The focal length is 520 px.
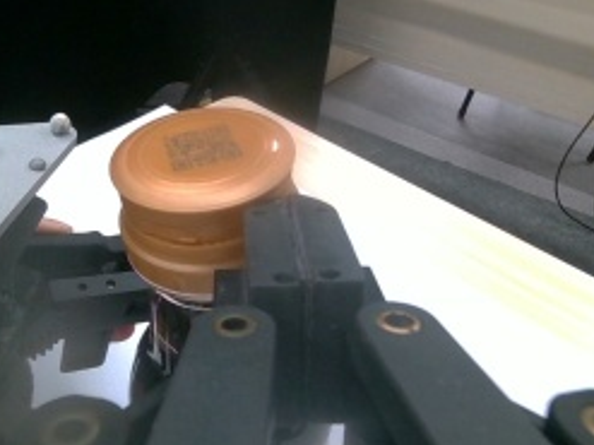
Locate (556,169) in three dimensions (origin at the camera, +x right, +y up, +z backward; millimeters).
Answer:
(771, 160, -1651)

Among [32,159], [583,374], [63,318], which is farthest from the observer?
[583,374]

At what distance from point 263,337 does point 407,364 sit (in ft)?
0.058

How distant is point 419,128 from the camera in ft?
5.984

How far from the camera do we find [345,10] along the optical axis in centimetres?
161.2

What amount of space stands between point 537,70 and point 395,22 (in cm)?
40.8

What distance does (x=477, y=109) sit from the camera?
1897 millimetres

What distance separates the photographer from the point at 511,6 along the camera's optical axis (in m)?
1.312

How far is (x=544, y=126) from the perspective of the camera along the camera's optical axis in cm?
181.2

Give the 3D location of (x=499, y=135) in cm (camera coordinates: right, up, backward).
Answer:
(65.4, 28.5, -178.1)

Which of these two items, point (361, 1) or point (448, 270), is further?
point (361, 1)

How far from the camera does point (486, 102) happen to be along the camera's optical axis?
1930mm

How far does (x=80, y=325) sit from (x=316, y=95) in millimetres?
1413

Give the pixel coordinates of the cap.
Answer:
(203,176)

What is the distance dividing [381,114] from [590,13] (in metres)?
0.771

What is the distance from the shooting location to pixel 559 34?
1.284 metres

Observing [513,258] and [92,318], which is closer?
[92,318]

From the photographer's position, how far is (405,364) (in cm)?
6.5
